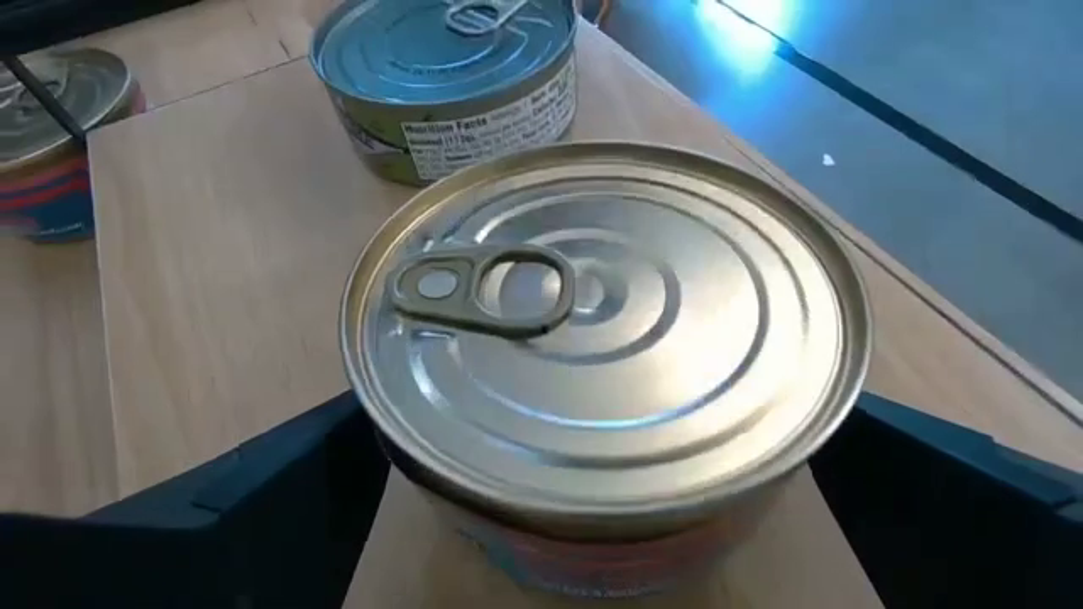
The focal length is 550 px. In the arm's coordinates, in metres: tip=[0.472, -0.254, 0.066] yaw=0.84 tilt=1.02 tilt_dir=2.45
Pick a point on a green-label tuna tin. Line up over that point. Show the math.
Green-label tuna tin: at (445, 73)
Going straight down, the gripper lands at: (600, 400)
Error right in the image ≈ -0.040 m
Error up in the image ≈ 0.103 m
Image right, in the arm's axes = (cos(yaw), sin(yaw)) = (cos(0.84), sin(0.84)) = (0.667, 0.745)
Image up, in the arm's axes = (-sin(yaw), cos(yaw)) = (-0.745, 0.667)
Move = error right × image right + error up × image up = -0.040 × (0.667, 0.745) + 0.103 × (-0.745, 0.667) = (-0.103, 0.039) m
Goal = tip + move = (0.472, -0.254) + (-0.103, 0.039) = (0.369, -0.215) m
Distance to move = √((-0.103)² + 0.039²) = 0.110 m
Lined up before the move (within 0.02 m)? 0.110 ≥ 0.02, so no
